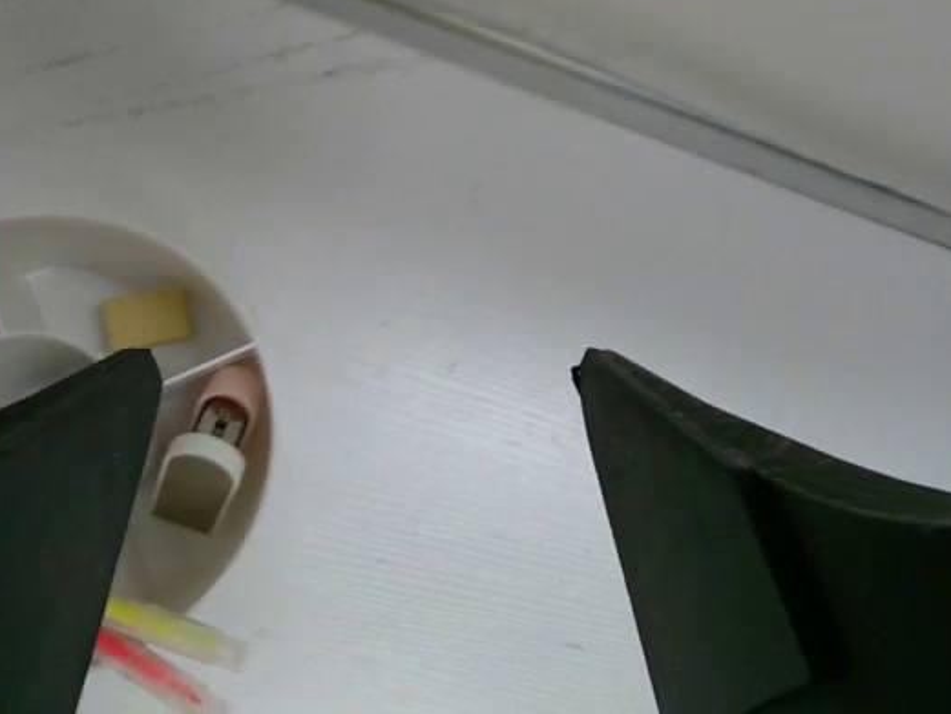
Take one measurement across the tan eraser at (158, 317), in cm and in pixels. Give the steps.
Real size ≈ 3.6 cm
Edges: (106, 326), (189, 312)
Size in pixels = √((189 − 106)² + (326 − 312)²) = 84 px
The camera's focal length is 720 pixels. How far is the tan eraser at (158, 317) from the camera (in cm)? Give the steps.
Distance from the camera = focal length × real size / size in pixels = 720 × 3.6 / 84 = 30.9 cm
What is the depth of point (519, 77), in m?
0.395
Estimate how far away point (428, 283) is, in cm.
36.0
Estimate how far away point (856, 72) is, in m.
0.360
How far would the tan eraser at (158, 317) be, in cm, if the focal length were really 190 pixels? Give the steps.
Distance from the camera = focal length × real size / size in pixels = 190 × 3.6 / 84 = 8.1 cm
